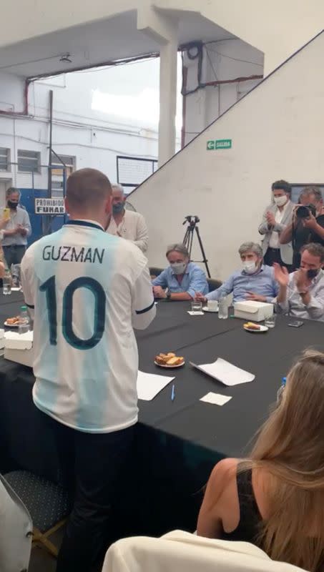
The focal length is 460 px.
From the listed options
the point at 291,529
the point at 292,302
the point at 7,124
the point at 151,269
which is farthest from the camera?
the point at 7,124

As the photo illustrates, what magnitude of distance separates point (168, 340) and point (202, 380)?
61cm

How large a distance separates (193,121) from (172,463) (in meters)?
6.90

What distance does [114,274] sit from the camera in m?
1.44

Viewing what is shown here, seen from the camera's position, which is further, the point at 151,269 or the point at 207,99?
the point at 207,99

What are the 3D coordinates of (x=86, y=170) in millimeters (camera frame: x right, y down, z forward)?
(-246, -379, 1524)

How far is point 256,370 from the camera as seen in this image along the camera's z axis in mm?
2115

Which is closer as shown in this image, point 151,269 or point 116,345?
point 116,345

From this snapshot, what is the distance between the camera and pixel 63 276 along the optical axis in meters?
1.47

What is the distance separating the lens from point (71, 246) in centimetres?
148

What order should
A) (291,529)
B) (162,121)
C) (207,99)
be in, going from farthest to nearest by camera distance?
(207,99) > (162,121) > (291,529)

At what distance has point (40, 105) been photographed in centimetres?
923

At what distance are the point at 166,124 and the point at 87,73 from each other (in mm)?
4906

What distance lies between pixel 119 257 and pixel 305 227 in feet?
12.2

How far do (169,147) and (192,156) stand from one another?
503 millimetres

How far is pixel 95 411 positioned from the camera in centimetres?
144

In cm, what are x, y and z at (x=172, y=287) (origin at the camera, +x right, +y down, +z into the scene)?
(9, 1, 403)

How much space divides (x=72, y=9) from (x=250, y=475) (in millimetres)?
6633

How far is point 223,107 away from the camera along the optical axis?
725cm

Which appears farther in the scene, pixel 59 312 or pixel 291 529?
pixel 59 312

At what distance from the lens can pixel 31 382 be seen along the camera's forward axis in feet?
6.25

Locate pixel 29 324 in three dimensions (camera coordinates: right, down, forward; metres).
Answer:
(-0.69, 0.20, 2.44)

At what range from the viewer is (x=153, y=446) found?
156cm
